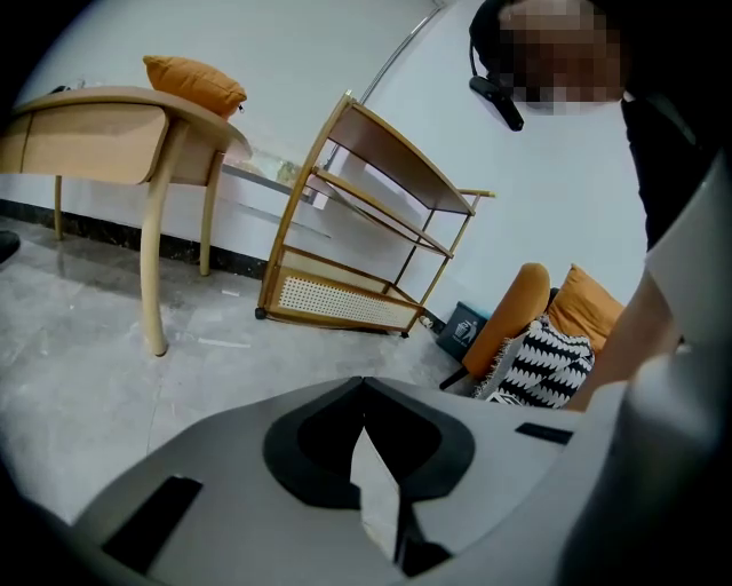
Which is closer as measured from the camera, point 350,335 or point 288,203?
point 288,203

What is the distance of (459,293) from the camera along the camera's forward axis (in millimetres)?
1107

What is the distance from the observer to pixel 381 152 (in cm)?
50.6

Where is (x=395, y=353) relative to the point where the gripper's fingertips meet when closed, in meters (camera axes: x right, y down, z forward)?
(0.123, 0.193, 0.572)

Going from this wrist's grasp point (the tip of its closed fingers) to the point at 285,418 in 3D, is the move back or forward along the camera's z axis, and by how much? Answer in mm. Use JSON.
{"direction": "back", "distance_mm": 54}

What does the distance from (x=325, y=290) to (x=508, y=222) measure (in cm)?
128.3

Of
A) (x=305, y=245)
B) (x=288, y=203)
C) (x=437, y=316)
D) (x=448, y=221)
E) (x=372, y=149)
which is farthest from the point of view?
(x=437, y=316)

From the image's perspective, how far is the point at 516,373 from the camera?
32.9cm

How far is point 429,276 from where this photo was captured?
1196 millimetres

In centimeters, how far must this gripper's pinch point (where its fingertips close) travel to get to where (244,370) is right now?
36.2

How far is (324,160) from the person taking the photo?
2.121ft

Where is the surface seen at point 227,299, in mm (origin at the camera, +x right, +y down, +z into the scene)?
(-451, 20, 487)

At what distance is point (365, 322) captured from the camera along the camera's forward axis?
2.175ft

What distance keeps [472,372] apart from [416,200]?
0.858 metres

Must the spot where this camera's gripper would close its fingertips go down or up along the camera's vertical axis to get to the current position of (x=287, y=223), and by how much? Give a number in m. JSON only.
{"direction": "up", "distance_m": 0.235}

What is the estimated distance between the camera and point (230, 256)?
596 millimetres

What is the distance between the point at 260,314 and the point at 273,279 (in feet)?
0.412

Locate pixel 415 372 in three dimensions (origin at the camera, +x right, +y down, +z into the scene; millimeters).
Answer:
(201, 304, 612)

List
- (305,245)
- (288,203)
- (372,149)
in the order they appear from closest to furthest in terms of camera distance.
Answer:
(288,203) < (372,149) < (305,245)

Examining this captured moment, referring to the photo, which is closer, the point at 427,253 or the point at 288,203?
the point at 288,203

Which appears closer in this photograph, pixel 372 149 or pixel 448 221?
pixel 372 149

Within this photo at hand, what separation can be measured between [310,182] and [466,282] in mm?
1097

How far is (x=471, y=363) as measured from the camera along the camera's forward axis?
0.464 metres

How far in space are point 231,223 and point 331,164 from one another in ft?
1.570

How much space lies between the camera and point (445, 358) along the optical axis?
826 millimetres

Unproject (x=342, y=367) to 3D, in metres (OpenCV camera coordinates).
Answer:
(-0.060, 0.217, 0.476)

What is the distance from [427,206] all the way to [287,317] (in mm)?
856
